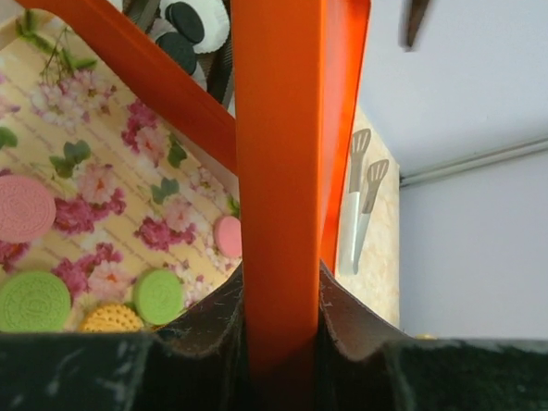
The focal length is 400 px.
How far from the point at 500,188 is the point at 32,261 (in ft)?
2.862

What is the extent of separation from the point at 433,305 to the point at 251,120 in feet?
2.701

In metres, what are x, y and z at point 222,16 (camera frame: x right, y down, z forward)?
(-0.060, -0.225, 0.475)

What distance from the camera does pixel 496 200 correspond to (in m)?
0.834

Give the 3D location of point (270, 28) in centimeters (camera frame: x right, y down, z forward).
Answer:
(0.0, -3.0, 6.9)

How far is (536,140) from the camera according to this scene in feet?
2.742

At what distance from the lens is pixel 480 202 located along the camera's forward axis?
0.855m

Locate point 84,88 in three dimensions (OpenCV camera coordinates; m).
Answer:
(-0.153, -0.095, 0.330)

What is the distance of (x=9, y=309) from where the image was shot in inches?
9.68

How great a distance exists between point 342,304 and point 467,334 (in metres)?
0.753

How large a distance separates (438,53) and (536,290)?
0.467 metres

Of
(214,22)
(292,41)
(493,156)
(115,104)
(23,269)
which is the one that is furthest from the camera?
(493,156)

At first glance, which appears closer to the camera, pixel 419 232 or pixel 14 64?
pixel 14 64

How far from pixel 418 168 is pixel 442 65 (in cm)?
30.3

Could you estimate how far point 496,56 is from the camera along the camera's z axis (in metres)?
0.702

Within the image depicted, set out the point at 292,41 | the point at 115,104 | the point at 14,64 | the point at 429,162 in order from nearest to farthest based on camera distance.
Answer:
1. the point at 292,41
2. the point at 14,64
3. the point at 115,104
4. the point at 429,162

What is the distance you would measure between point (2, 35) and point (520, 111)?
862mm

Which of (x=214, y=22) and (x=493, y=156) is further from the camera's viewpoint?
(x=493, y=156)

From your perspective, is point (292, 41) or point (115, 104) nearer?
point (292, 41)

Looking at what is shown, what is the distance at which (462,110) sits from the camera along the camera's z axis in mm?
815

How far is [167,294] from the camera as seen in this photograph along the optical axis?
13.26 inches

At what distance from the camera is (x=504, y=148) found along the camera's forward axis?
34.32 inches

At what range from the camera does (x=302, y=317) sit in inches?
3.24
